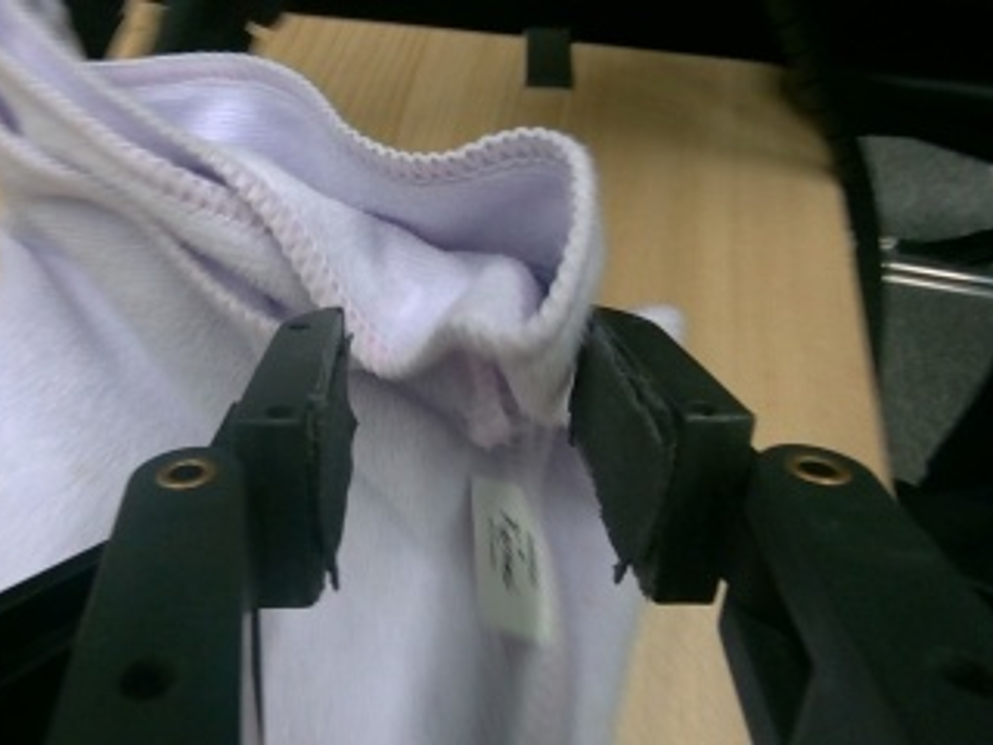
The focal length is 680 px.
Input: Grasp planning: width of the small white label?
Output: 1.8 centimetres
Input: Before I go further, how long is the small white label?
Output: 3.8 centimetres
